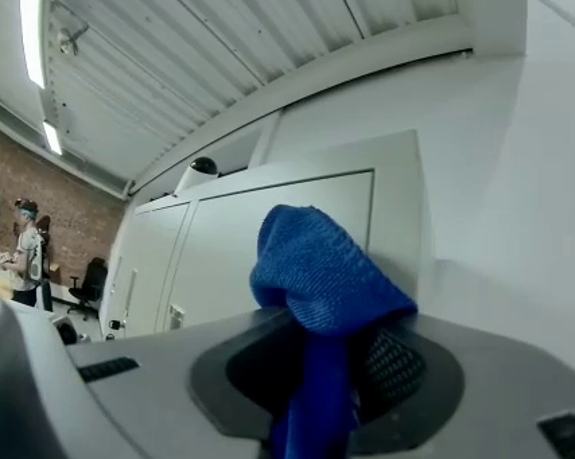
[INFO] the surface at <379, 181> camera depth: 12.4 centimeters.
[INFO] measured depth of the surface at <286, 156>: 98.9 centimeters.
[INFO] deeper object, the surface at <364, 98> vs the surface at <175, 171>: The surface at <175, 171>.
